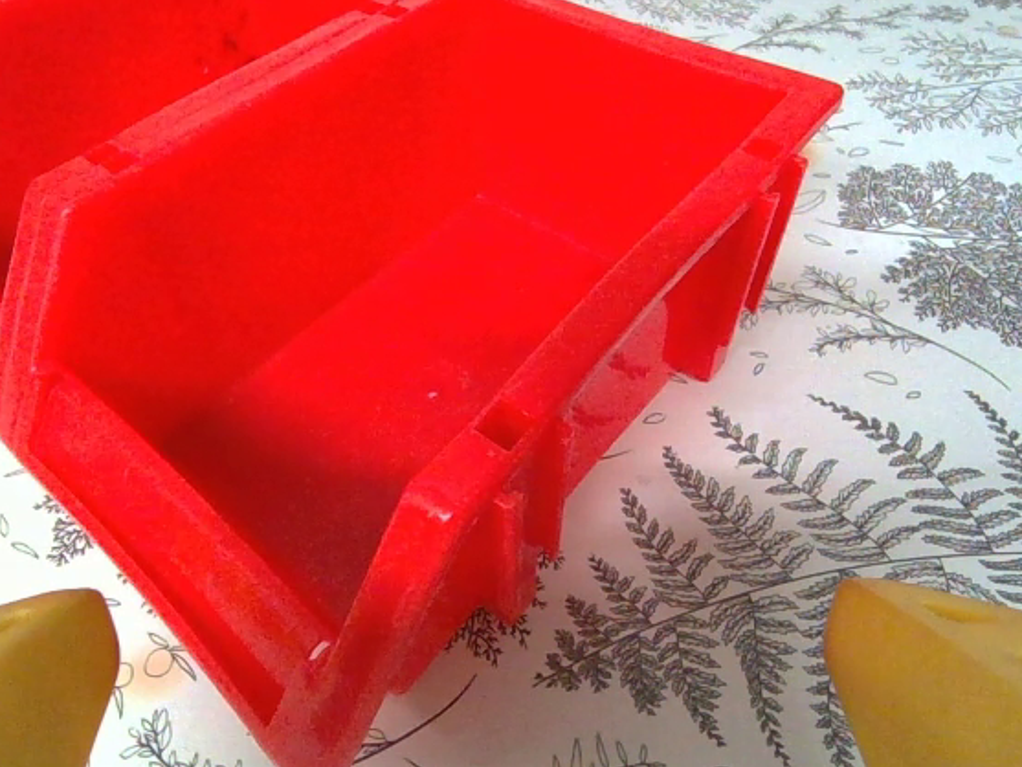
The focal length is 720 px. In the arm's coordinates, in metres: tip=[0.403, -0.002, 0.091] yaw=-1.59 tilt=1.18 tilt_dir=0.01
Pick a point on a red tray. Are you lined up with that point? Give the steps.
Red tray: at (307, 239)
Where the gripper would land if it went straight down: (494, 763)
Offset right in the image ≈ -0.047 m
Offset up in the image ≈ 0.129 m
Image right, in the arm's axes = (cos(yaw), sin(yaw)) = (cos(-1.59), sin(-1.59)) = (-0.019, -1.000)
Image up, in the arm's axes = (-sin(yaw), cos(yaw)) = (1.000, -0.019)
Move = offset right × image right + offset up × image up = -0.047 × (-0.019, -1.000) + 0.129 × (1.000, -0.019) = (0.130, 0.045) m
New position = tip + move = (0.403, -0.002) + (0.130, 0.045) = (0.533, 0.043) m
Distance to move = √(0.130² + 0.045²) = 0.138 m
Lined up (within 0.02 m)? 0.138 ≥ 0.02, so no
